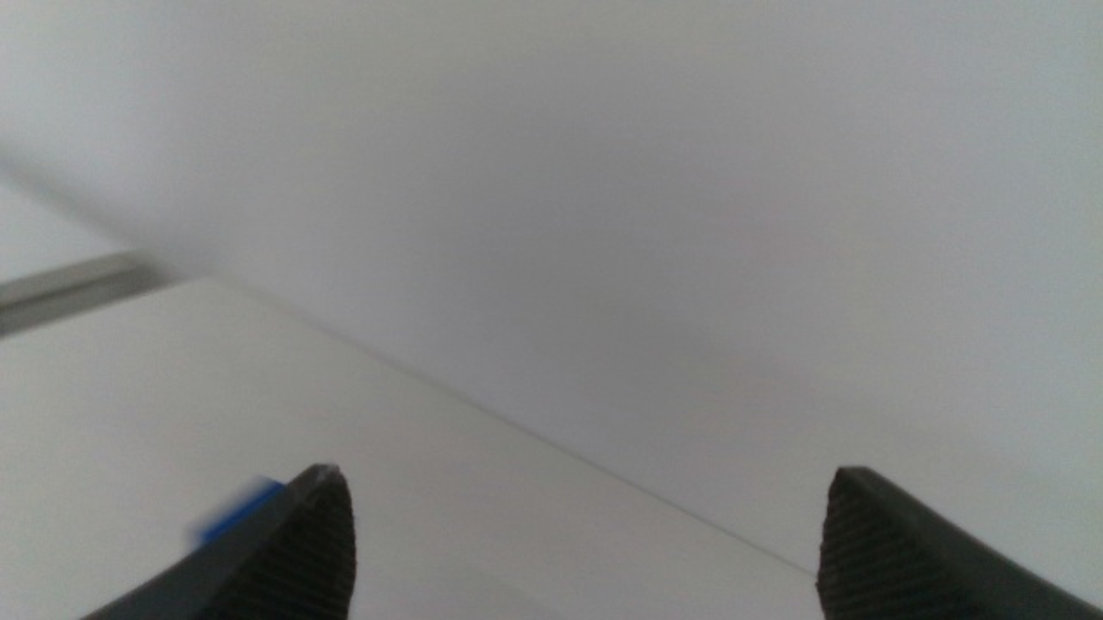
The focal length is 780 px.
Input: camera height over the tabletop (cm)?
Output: It's 43.0 centimetres up.
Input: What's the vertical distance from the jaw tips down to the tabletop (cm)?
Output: I'd estimate 34.8 centimetres.
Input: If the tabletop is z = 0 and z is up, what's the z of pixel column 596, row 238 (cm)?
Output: Its height is 19.3 centimetres.
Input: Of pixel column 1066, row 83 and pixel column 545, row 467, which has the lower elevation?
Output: It's pixel column 545, row 467.
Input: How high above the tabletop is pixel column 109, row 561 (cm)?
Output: Its height is 0.0 centimetres.
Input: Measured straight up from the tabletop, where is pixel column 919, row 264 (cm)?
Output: Its height is 25.9 centimetres.
